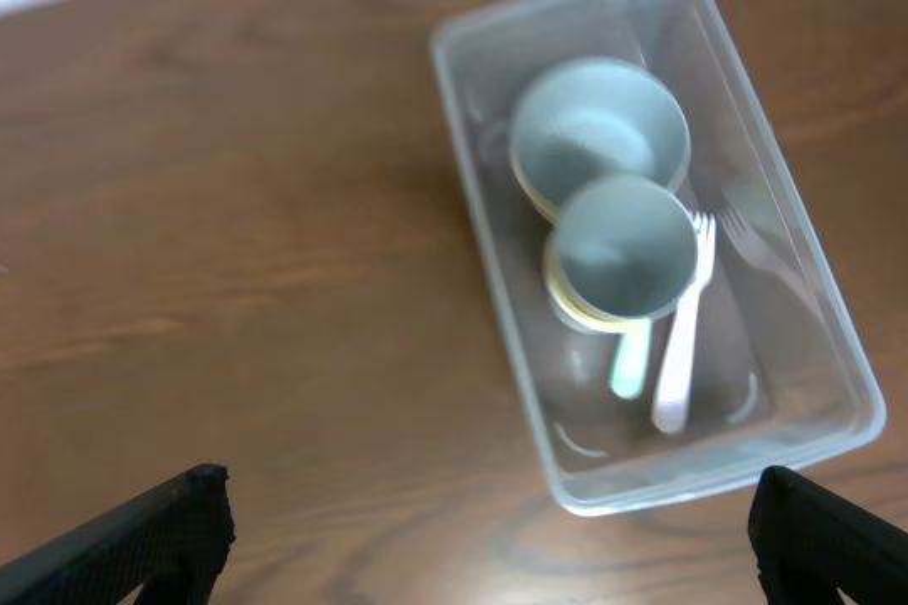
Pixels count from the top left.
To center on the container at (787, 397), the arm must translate right.
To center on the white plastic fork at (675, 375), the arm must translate right.
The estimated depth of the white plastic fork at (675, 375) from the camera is 39.0 centimetres.
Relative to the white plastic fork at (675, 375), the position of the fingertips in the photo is lower.
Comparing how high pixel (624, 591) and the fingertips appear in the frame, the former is lower.
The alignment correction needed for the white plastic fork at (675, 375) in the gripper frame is 13.9 centimetres to the right and 14.5 centimetres down.
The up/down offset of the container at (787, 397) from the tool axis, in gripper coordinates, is 15.8 centimetres down.
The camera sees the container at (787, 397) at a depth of 38.7 centimetres.
